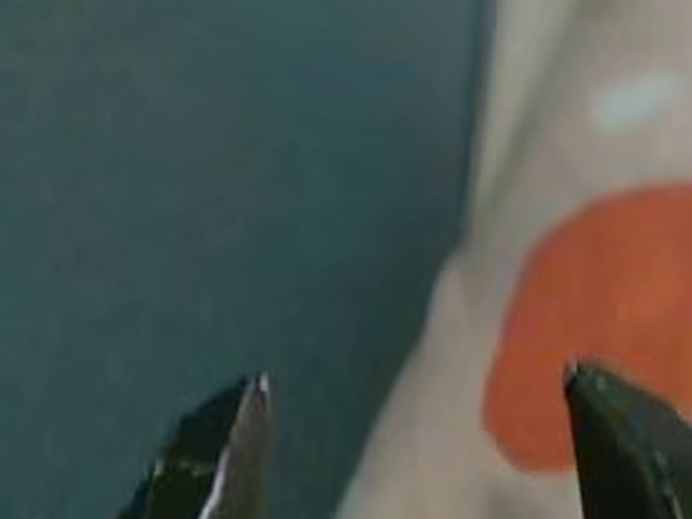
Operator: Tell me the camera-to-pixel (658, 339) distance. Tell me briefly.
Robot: Looks like 214mm.
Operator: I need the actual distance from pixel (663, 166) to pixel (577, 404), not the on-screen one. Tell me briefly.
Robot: Looks like 158mm.
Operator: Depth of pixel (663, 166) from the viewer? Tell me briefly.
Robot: Around 252mm.
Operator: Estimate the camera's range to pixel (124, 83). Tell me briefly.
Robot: 259mm or so.
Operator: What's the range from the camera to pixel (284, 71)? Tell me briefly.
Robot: About 325mm.
